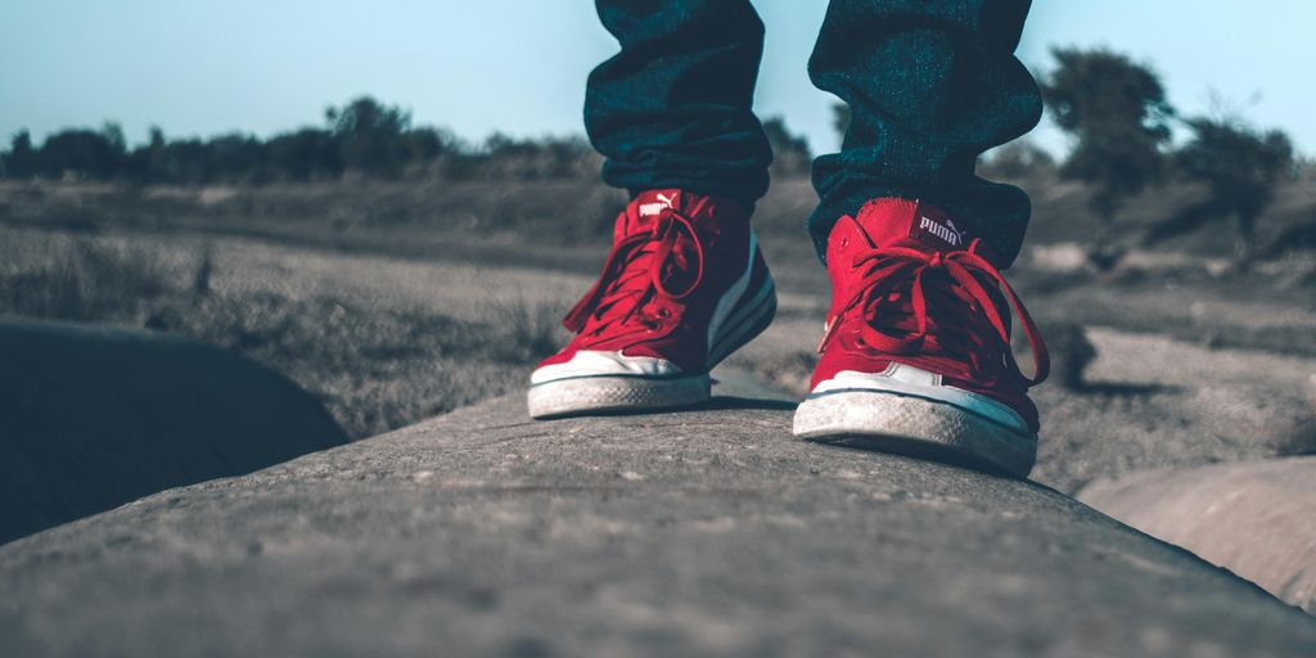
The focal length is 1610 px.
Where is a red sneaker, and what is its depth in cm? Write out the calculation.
Position in the image: (922, 343)
Edges: (866, 204), (974, 464)
Size in the image = sqrt((974 - 866)^2 + (464 - 204)^2) = 282 px
Actual size: about 12.9 cm
Depth = focal length * actual size / size in the image = 1610 * 12.9 / 282 = 73.6 cm
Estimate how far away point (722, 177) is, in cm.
89.6
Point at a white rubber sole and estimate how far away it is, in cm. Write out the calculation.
Position in the image: (915, 429)
Edges: (797, 408), (1036, 453)
Size in the image = sqrt((1036 - 797)^2 + (453 - 408)^2) = 243 px
Actual size: about 10.6 cm
Depth = focal length * actual size / size in the image = 1610 * 10.6 / 243 = 70.2 cm
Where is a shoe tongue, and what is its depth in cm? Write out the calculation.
Position in the image: (911, 225)
Edges: (857, 216), (974, 237)
Size in the image = sqrt((974 - 857)^2 + (237 - 216)^2) = 119 px
Actual size: about 5.7 cm
Depth = focal length * actual size / size in the image = 1610 * 5.7 / 119 = 77.1 cm
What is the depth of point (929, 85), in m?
0.79
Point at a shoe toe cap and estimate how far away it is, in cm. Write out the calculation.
Position in the image: (604, 366)
Edges: (531, 375), (679, 368)
Size in the image = sqrt((679 - 531)^2 + (375 - 368)^2) = 148 px
Actual size: about 7.7 cm
Depth = focal length * actual size / size in the image = 1610 * 7.7 / 148 = 83.8 cm
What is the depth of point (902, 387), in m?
0.71
